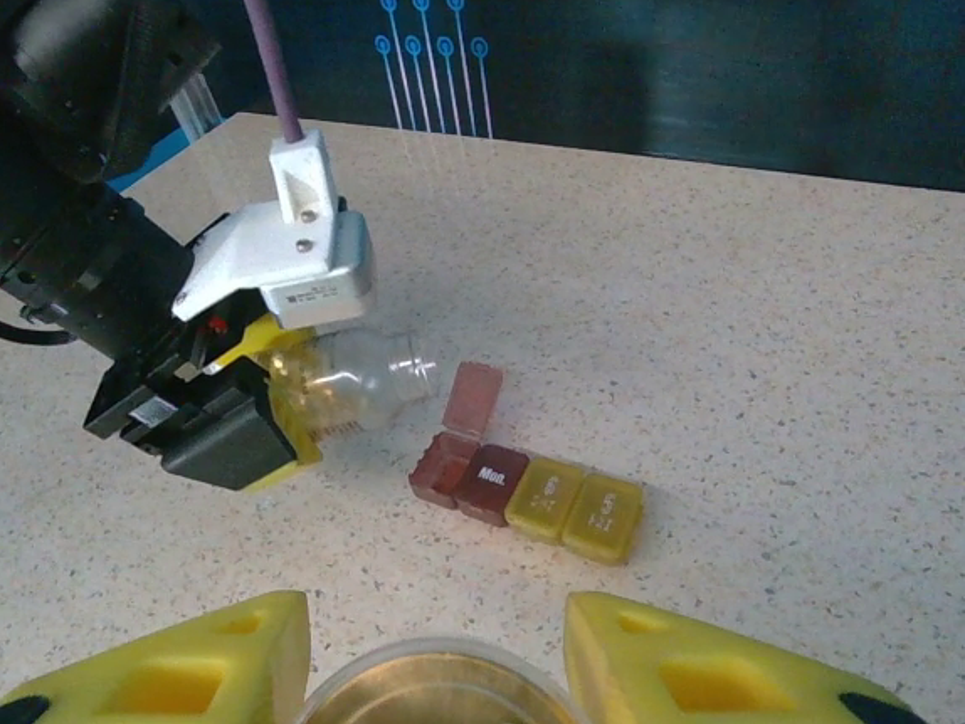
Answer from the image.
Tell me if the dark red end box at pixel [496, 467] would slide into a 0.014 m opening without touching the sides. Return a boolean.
false

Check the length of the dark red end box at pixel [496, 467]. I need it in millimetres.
approximately 40 mm

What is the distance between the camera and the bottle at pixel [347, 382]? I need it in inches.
approximately 11.8 in

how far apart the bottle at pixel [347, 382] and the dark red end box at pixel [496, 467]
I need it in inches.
approximately 3.7 in

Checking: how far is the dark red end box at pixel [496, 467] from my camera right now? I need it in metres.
approximately 0.342 m

